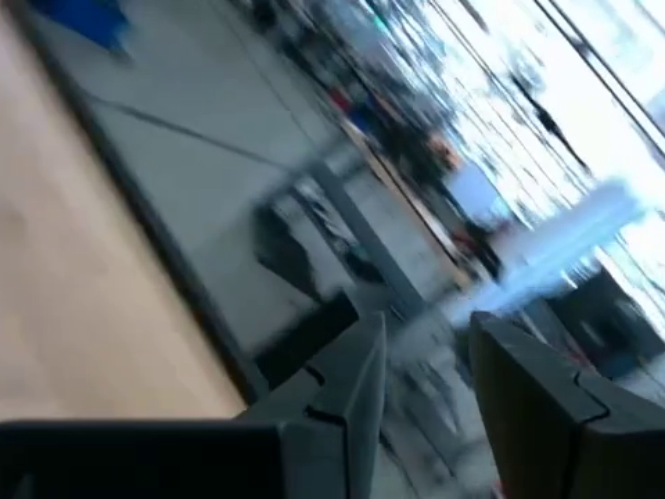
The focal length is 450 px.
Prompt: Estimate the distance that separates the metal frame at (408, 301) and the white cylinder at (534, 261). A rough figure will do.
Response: 0.84m

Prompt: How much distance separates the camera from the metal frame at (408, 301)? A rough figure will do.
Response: 2.67m

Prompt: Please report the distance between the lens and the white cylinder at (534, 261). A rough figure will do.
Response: 2.79m

